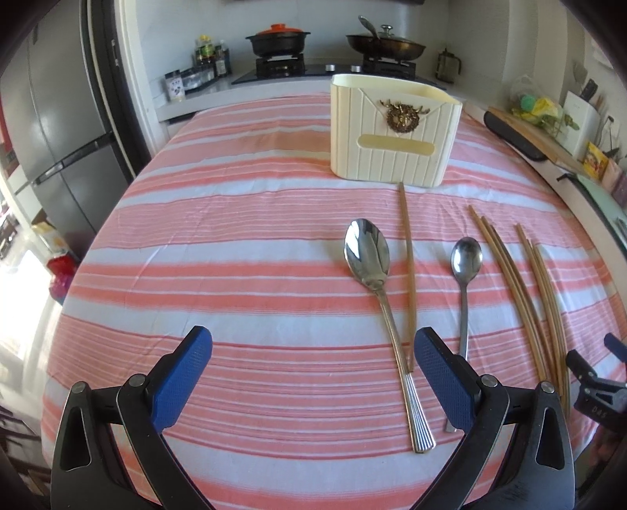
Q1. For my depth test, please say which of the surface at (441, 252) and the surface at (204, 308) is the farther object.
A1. The surface at (441, 252) is further.

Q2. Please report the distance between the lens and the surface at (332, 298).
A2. About 7.6 inches.

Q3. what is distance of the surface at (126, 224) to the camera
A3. Approximately 10.5 inches.

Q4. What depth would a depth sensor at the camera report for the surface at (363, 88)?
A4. It's about 8.0 inches away.

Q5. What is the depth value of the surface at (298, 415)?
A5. 5.4 inches.

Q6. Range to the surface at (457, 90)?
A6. I'd estimate 26.3 inches.

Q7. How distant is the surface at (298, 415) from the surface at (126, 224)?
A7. Approximately 12.6 inches.

